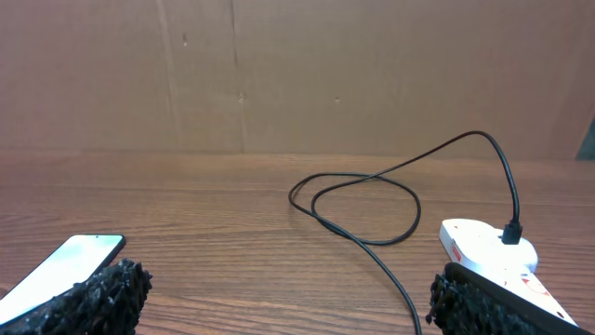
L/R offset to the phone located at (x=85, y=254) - left 9.9 in
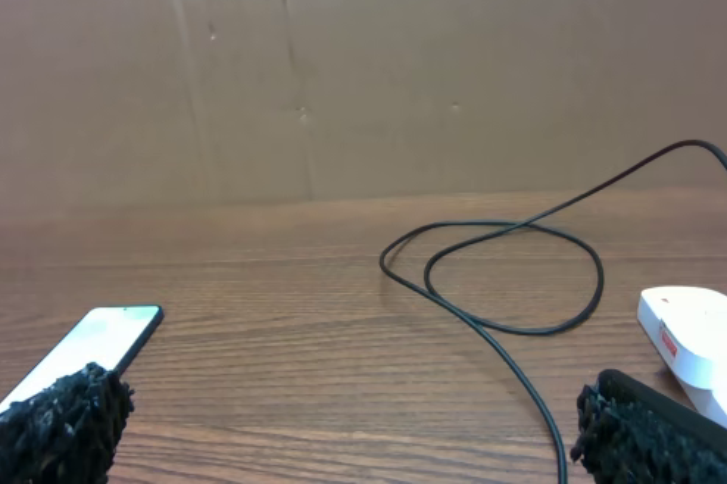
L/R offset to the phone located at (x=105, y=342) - left 8.6 in
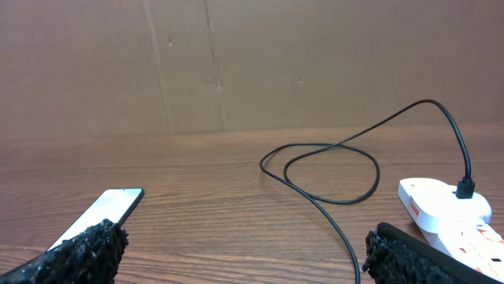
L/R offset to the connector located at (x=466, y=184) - right 8.9 in
